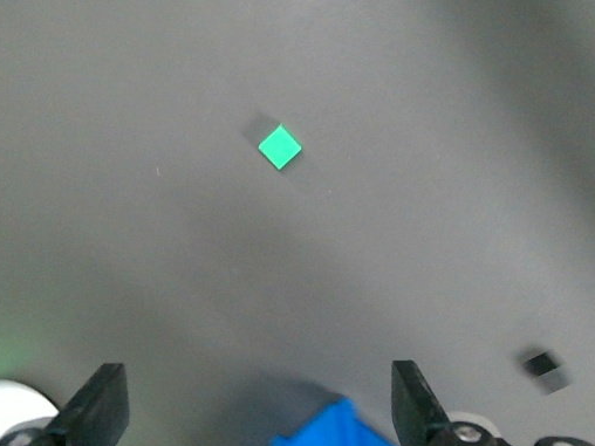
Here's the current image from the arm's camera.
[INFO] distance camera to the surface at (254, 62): 20.2 in.
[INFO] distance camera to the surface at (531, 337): 24.6 in.
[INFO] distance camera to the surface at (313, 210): 22.4 in.
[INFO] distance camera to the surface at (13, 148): 21.4 in.
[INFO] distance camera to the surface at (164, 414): 26.4 in.
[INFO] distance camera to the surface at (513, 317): 24.3 in.
